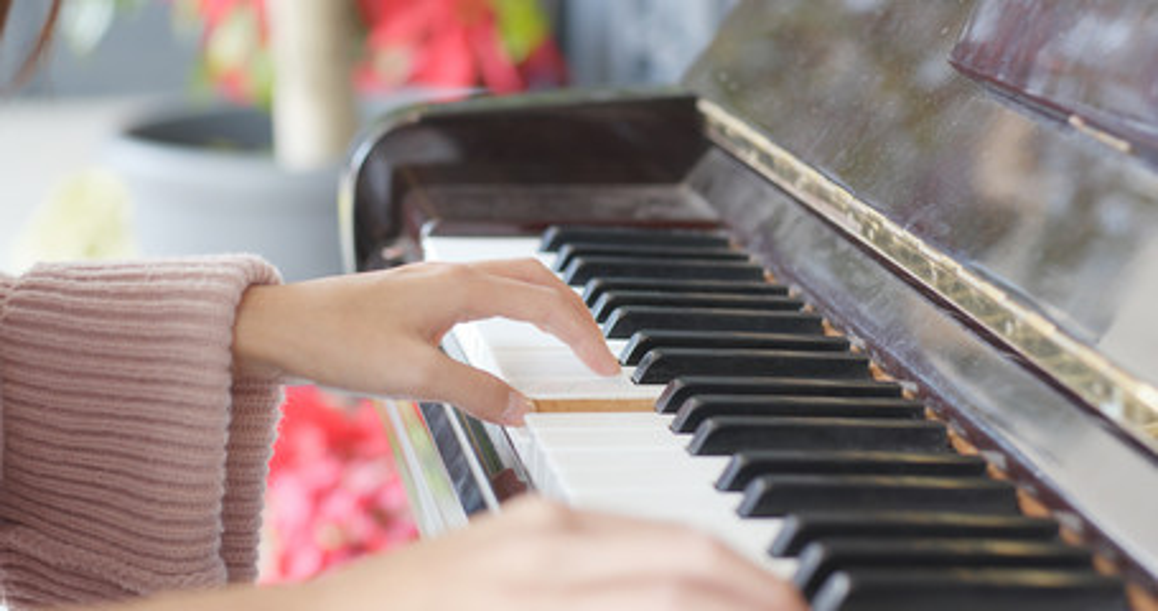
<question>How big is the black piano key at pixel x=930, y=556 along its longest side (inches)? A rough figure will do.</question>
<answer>3 inches</answer>
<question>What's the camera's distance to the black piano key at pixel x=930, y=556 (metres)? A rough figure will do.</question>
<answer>0.67 metres</answer>
